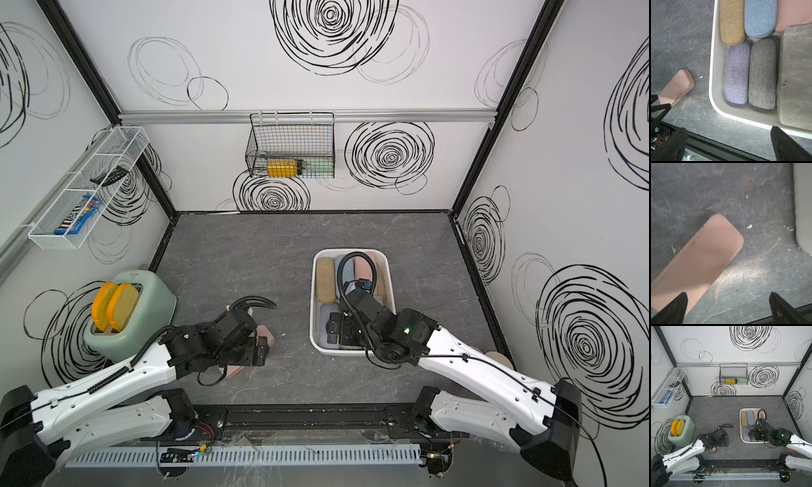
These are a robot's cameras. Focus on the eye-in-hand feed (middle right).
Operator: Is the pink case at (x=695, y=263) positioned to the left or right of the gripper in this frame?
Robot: left
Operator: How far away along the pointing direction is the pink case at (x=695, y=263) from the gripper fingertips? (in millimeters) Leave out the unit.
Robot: 43
